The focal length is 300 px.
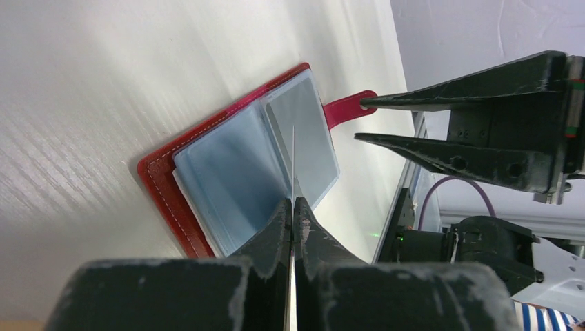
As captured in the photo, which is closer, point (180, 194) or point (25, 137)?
point (25, 137)

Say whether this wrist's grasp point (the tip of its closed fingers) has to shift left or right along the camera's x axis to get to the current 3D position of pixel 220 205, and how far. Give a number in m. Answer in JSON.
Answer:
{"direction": "left", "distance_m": 0.037}

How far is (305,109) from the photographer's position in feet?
0.700

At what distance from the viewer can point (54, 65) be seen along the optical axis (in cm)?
10.2

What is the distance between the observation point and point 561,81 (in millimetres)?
152

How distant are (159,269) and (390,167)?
1.351 ft

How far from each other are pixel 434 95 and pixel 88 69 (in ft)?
0.629

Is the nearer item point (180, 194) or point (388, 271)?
point (388, 271)

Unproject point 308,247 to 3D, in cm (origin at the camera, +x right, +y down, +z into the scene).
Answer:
(0.3, 2.3, 8.4)

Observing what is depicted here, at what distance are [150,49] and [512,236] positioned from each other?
15.28 inches

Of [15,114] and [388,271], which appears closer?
[388,271]

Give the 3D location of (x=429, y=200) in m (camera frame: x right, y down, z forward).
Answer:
(0.270, 0.069, 0.607)

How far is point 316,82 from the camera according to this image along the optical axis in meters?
0.250

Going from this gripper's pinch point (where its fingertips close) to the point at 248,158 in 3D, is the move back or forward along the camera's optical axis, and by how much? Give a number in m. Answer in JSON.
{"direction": "forward", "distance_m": 0.019}

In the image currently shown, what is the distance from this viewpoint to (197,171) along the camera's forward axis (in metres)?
0.140

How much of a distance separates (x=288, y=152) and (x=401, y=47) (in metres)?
0.430

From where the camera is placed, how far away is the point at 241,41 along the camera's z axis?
0.580 ft

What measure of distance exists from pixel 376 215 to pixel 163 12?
309 millimetres

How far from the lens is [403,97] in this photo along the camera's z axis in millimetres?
212

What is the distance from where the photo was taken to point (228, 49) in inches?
6.63

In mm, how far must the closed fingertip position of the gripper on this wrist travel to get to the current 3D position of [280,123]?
62

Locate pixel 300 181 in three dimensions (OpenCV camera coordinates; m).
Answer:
(0.002, 0.010, 0.208)

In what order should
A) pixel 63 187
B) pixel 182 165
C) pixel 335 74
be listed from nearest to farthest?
pixel 63 187 < pixel 182 165 < pixel 335 74

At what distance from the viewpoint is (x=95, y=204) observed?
112 millimetres

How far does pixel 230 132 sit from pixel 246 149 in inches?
0.58

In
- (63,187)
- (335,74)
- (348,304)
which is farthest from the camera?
(335,74)

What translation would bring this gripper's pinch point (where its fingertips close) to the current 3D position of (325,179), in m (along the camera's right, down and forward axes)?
(0.024, -0.008, 0.088)
